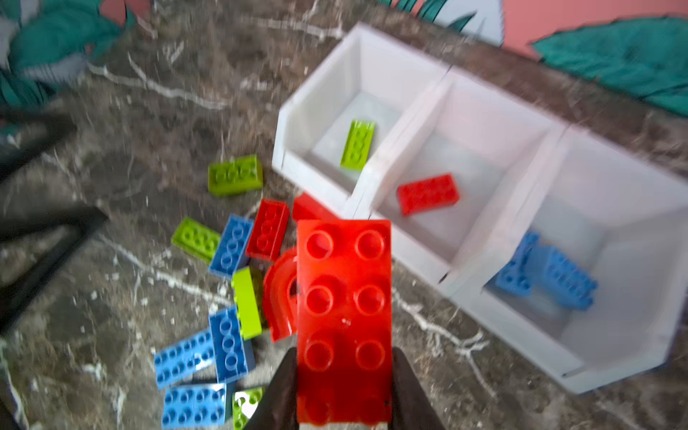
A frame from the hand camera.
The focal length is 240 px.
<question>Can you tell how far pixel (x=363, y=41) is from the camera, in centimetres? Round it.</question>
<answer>28</answer>
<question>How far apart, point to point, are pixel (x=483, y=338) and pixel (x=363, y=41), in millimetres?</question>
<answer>335</answer>
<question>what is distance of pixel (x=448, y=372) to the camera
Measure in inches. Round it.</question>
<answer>10</answer>
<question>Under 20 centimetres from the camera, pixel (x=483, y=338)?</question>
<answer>no</answer>
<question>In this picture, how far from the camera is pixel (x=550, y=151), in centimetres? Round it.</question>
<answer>22</answer>
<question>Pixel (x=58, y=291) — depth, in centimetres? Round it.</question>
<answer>30</answer>
